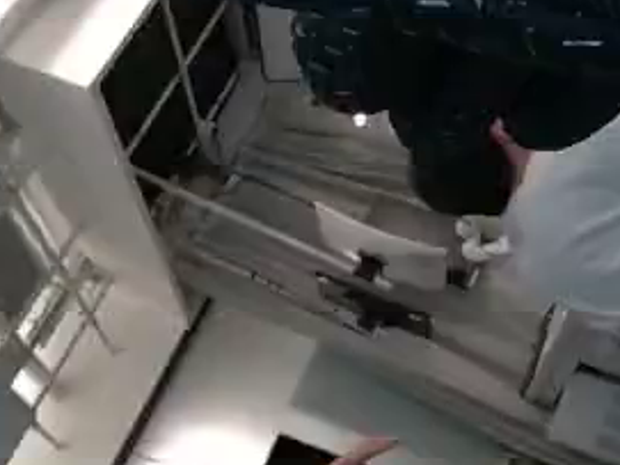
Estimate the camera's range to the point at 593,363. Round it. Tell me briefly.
Looks like 3.9 m.
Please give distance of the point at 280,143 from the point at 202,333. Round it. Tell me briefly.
Roughly 1.2 m in a straight line.
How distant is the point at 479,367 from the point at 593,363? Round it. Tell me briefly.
That's roughly 0.6 m.
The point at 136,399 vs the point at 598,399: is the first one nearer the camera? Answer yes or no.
no
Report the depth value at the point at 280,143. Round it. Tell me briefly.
About 5.3 m.
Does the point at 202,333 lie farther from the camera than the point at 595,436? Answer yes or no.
yes
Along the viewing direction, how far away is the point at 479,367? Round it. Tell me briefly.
Approximately 4.4 m.
